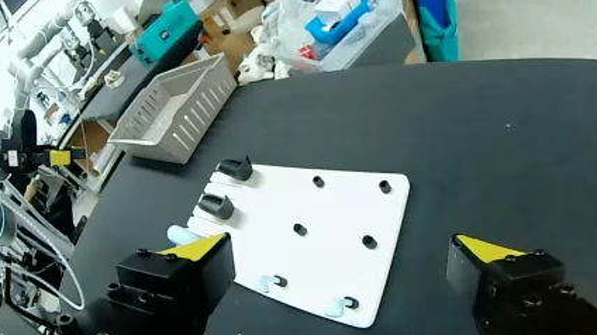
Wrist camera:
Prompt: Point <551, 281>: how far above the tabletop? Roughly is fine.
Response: around 17 cm

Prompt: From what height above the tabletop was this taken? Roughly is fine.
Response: around 27 cm

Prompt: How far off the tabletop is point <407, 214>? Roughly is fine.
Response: around 0 cm

